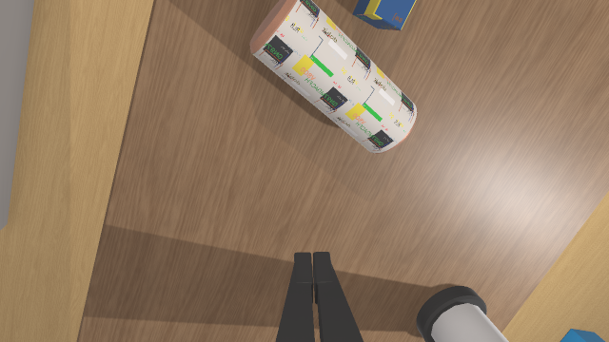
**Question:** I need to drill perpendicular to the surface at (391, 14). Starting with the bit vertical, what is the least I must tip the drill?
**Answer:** 0 degrees.

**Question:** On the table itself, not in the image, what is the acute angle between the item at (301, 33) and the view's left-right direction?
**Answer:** 41 degrees.

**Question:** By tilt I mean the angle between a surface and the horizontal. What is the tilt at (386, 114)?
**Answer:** 7 degrees.

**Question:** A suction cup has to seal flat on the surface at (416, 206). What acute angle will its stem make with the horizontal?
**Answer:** 90 degrees.

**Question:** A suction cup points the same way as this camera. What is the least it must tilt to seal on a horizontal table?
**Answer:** 28 degrees.

